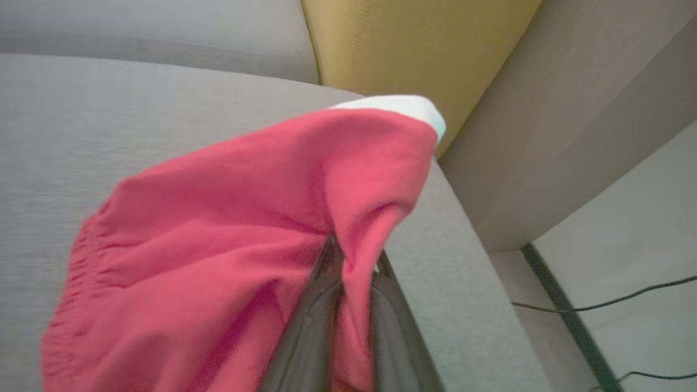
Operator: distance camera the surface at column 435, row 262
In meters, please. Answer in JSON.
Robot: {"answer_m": 0.230}
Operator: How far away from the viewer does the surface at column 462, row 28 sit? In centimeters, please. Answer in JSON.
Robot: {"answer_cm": 40.2}
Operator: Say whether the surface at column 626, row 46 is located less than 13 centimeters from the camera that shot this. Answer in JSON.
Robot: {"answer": false}
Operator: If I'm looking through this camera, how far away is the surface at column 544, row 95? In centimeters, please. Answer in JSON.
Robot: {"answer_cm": 43.0}
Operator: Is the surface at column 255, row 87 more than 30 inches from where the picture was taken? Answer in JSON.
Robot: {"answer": false}
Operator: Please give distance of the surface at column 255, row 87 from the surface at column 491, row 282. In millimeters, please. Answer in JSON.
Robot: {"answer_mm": 327}
